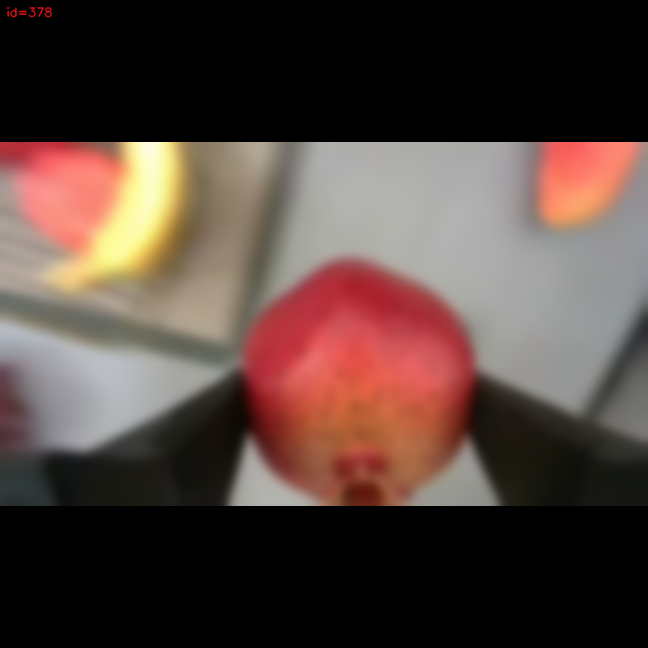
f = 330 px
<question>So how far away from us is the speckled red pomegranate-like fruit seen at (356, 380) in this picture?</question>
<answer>It's roughly 78mm from the lens.</answer>
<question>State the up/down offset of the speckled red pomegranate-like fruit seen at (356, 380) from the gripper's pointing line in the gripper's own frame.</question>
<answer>17mm up in the wrist view.</answer>
